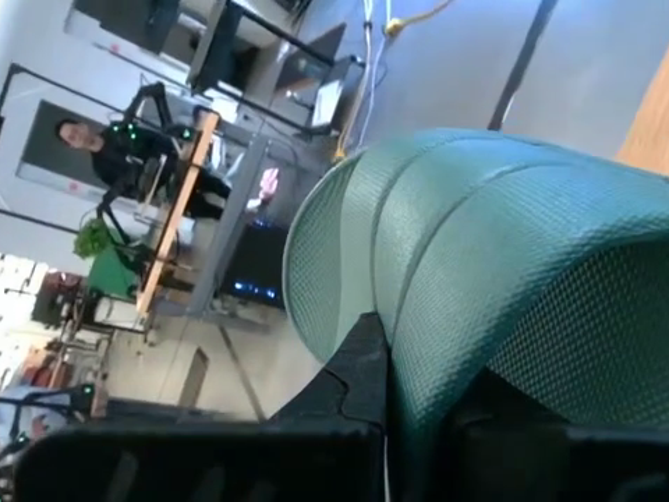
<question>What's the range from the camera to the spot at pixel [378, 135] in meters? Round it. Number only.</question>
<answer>2.6</answer>
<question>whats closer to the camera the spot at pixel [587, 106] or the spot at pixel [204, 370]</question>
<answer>spot at pixel [587, 106]</answer>
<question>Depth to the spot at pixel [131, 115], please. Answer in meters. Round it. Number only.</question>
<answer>2.9</answer>
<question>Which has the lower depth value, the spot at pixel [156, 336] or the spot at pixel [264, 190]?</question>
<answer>spot at pixel [264, 190]</answer>
